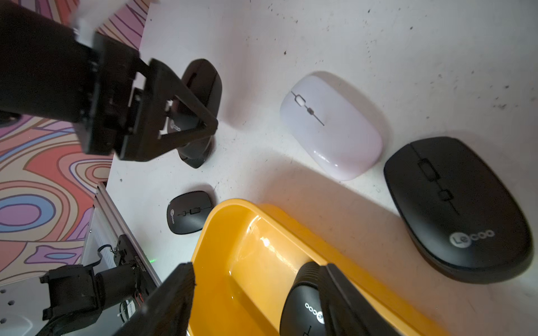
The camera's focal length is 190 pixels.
[request] When listing objects in order starting from the image's right edge, does the white mouse seen at [331, 130] come before or after the gripper? Format: JSON
[reply] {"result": "before"}
[request] If detections are sorted by top-left-origin y in descending order, which comes first, the white mouse seen at [331, 130] or the black mouse seen at [189, 209]? Format: JSON
[reply] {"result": "the black mouse"}
[request] Which side of the white mouse seen at [331, 130] do I put my fingers on to slide it closer to the gripper, right or left, in the camera view? Format: JSON
[reply] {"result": "right"}
[request] Taking the top-left corner as the origin, which would have the maximum y pixel coordinate, the white mouse seen at [331, 130] or the black mouse seen at [189, 209]? Format: JSON
[reply] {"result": "the black mouse"}
